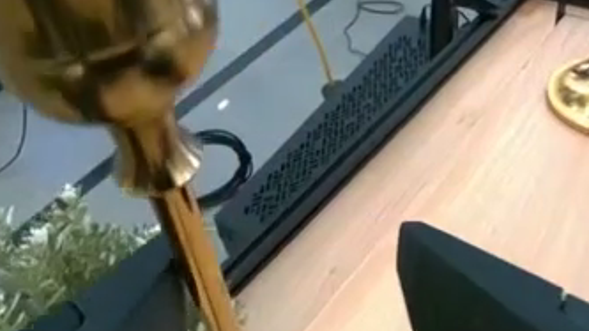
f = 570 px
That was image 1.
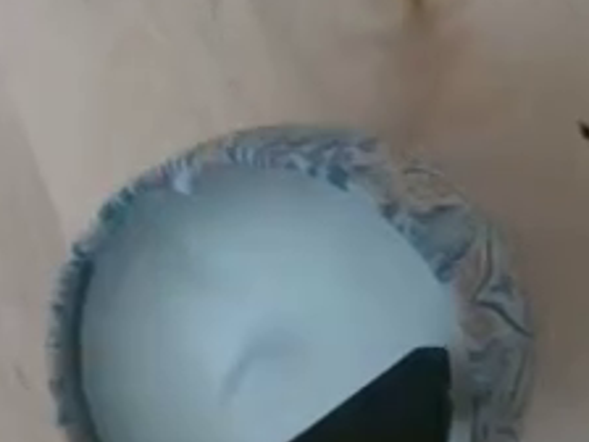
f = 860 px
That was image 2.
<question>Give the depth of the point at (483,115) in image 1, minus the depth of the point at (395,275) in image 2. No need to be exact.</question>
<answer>24 centimetres</answer>
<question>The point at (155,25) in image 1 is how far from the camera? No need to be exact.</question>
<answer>6 centimetres</answer>
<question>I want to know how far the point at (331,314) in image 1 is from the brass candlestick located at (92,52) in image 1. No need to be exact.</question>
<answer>23 centimetres</answer>
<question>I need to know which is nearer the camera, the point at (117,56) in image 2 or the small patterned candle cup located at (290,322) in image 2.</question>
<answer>the small patterned candle cup located at (290,322) in image 2</answer>
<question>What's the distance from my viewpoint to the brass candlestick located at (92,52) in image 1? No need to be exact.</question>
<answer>6 centimetres</answer>
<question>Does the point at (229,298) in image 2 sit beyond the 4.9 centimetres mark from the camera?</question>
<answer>yes</answer>
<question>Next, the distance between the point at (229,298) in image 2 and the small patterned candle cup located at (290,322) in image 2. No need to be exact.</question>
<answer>1 centimetre</answer>
